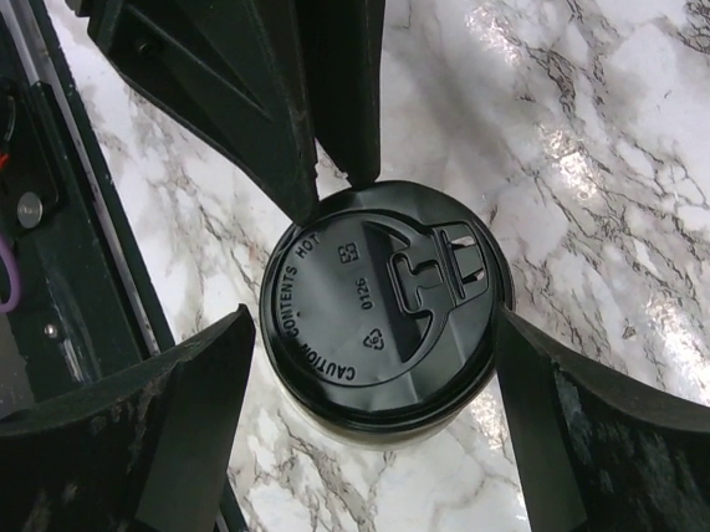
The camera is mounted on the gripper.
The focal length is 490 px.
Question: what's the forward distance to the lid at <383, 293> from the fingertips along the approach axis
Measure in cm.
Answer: 1.3

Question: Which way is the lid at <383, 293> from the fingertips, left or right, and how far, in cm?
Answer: right: 0.4

